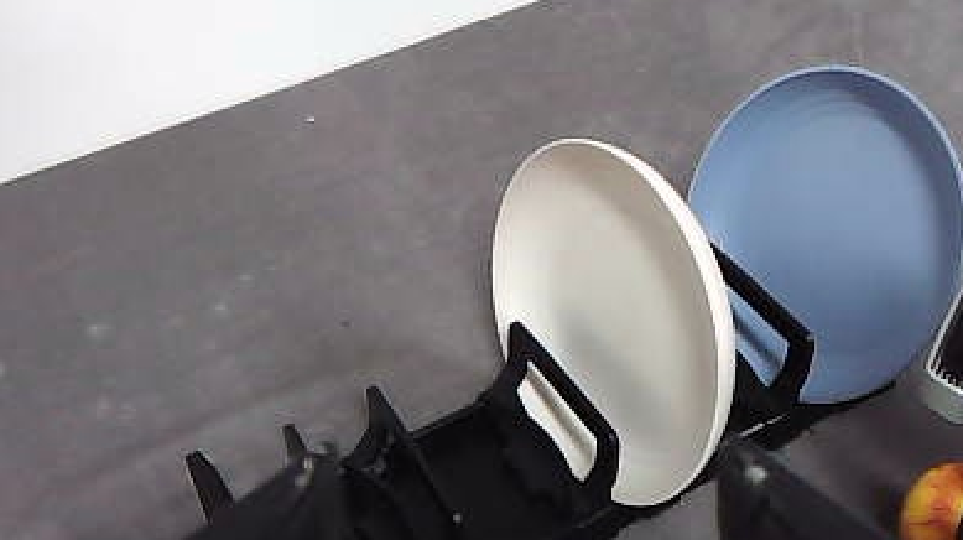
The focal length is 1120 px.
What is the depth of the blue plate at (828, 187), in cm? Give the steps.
Actual size ≈ 17.9 cm
Edges: (769, 84), (921, 345)
Size in pixels = sqrt((921 - 769)^2 + (345 - 84)^2) = 302 px
Depth = focal length * actual size / size in pixels = 1120 * 17.9 / 302 = 66.4 cm
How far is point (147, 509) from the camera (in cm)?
65.4
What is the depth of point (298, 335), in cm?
75.0
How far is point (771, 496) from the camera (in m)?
0.112
